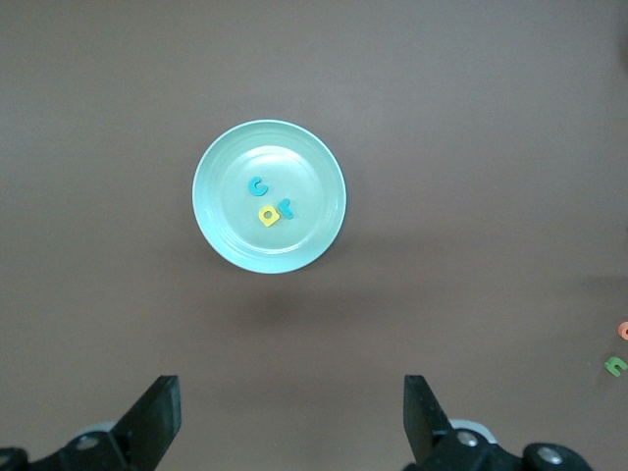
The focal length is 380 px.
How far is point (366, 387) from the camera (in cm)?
56.0
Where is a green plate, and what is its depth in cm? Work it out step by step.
Location: (269, 191)
Opposite edges: (192, 196), (345, 196)
Size in pixels = 345 - 192 = 153 px
Real size ≈ 19.6 cm
Distance = focal length × real size / size in pixels = 380 × 19.6 / 153 = 48.7 cm
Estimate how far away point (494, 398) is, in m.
0.564
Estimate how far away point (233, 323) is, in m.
0.543
